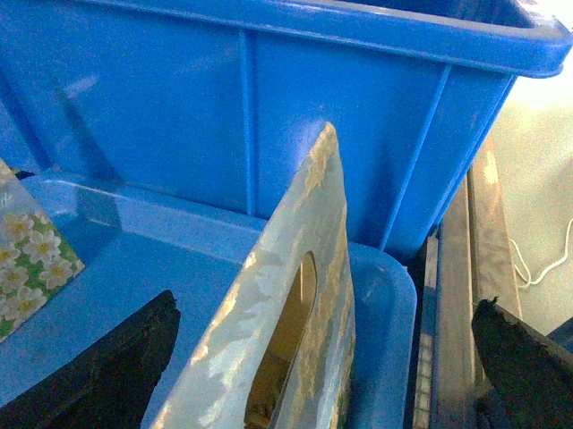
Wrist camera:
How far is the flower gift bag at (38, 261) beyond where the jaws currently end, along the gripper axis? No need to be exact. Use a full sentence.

Along the gripper's pointing direction, the flower gift bag at (38, 261) lies ahead of the fingertips by 11 centimetres.

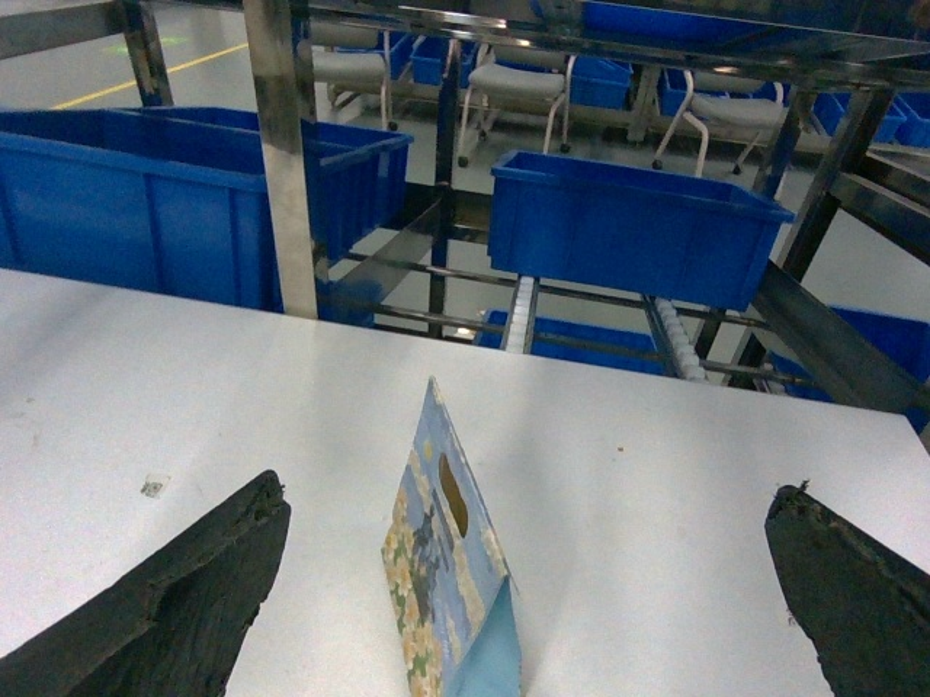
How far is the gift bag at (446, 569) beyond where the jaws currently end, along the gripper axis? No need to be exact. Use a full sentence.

Along the gripper's pointing direction, the gift bag at (446, 569) lies ahead of the fingertips by 12 centimetres.

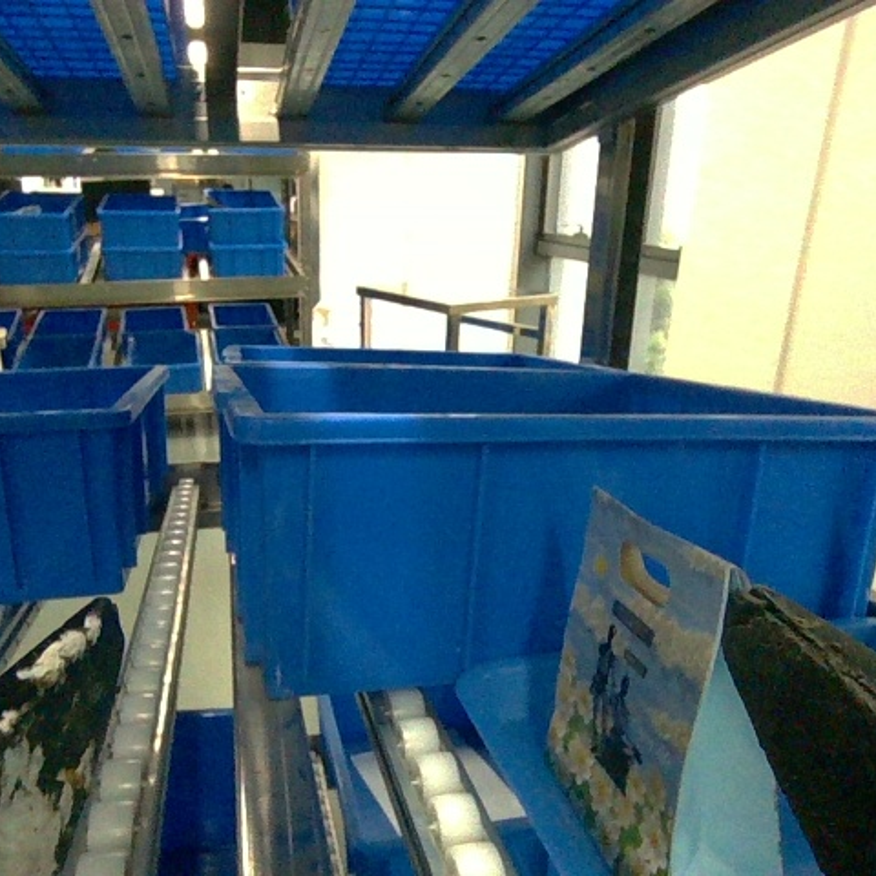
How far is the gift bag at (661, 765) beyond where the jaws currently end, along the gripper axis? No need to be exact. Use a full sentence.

Along the gripper's pointing direction, the gift bag at (661, 765) lies ahead of the fingertips by 11 centimetres.

